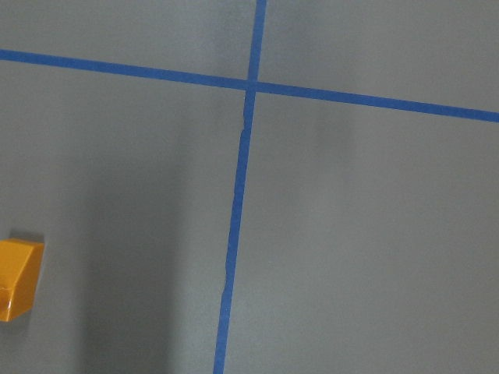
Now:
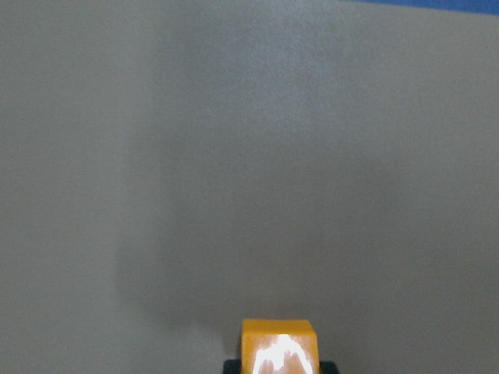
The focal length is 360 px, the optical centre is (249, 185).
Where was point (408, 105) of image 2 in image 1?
[97, 135]
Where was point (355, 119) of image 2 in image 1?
[69, 142]
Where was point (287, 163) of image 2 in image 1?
[32, 165]
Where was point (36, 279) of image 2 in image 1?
out of view
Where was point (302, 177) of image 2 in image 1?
[40, 172]
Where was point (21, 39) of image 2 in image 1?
out of view
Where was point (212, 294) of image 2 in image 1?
out of view
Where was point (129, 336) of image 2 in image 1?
out of view
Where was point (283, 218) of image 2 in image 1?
[29, 193]
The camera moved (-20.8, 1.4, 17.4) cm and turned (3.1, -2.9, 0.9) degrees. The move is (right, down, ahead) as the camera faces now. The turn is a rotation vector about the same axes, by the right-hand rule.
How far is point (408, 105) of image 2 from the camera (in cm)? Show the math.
Same point in image 1: (97, 135)
Lens distortion: small
Without the rotation = (97, 135) rotated by (-3.1, 2.9, -0.9) degrees = (118, 158)
Parallax in x = 118 − 408 = -290 px
Pixels from centre = 118 − 249 = -131 px
Depth = (focal length × move right − pixels from centre × move ahead) ÷ parallax = (360 × (-20.8) − (-131) × 17.4) ÷ (-290) = (-7488 − (-2279.4)) ÷ (-290) = -5208.6 ÷ (-290) = 18.0 cm
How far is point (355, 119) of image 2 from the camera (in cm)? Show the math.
Same point in image 1: (69, 142)
Lens distortion: small
Without the rotation = (69, 142) rotated by (-3.1, 2.9, -0.9) degrees = (92, 165)
Parallax in x = 92 − 355 = -263 px
Pixels from centre = 92 − 249 = -157 px
Depth = (focal length × move right − pixels from centre × move ahead) ÷ parallax = (360 × (-20.8) − (-157) × 17.4) ÷ (-263) = (-7488 − (-2731.8)) ÷ (-263) = -4756.2 ÷ (-263) = 18.1 cm
